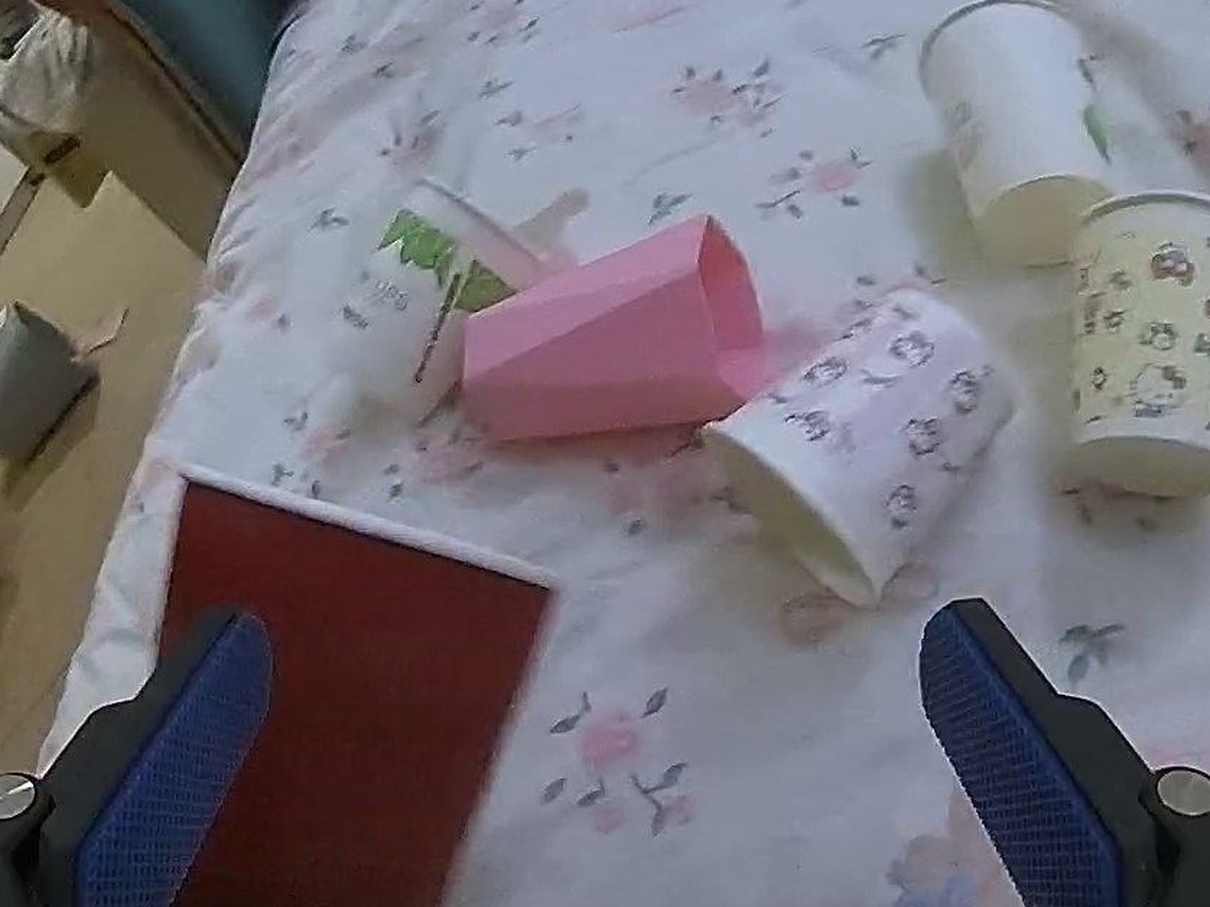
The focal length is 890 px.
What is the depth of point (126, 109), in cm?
82.7
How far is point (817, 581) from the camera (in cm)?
26.1
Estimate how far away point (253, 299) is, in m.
0.44
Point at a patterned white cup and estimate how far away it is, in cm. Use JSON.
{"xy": [1171, 272], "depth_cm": 20.3}
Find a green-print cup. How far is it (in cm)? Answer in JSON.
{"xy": [441, 265], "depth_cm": 32.9}
